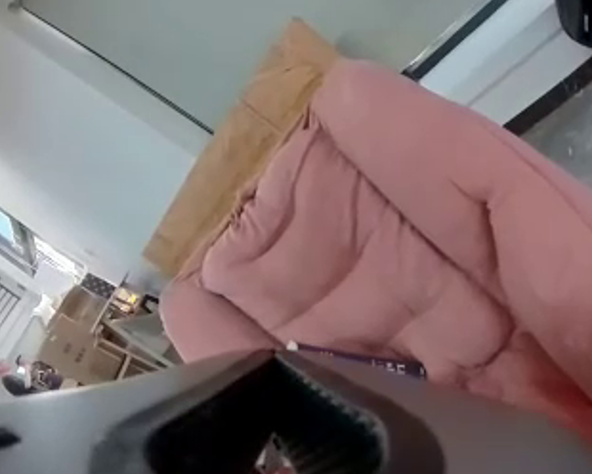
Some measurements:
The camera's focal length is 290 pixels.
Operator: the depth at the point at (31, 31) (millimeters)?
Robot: ~889 millimeters.
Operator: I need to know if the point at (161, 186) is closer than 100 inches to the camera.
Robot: Yes.
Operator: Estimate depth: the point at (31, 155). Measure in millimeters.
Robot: ~1416 millimeters.
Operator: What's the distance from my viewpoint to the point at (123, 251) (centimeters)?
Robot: ~196.3 centimeters.
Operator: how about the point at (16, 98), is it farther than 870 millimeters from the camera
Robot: Yes.
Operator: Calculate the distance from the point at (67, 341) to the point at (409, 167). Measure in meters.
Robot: ~2.348 meters.
